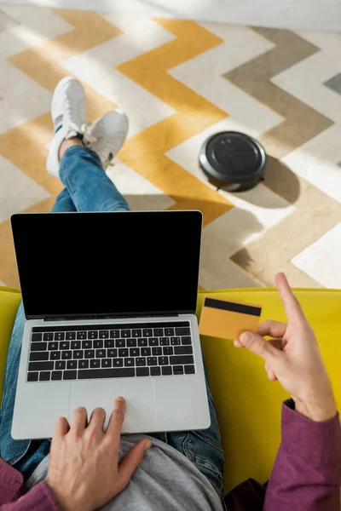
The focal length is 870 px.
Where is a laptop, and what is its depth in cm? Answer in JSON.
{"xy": [110, 318], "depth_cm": 148.9}
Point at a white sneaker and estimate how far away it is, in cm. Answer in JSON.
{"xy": [66, 117], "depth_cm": 217.7}
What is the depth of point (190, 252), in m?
1.450
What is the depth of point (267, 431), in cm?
147.1
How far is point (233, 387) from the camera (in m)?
1.515
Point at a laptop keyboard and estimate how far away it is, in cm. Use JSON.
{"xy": [111, 352], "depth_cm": 145.8}
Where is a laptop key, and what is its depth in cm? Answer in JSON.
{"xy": [106, 373], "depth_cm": 143.8}
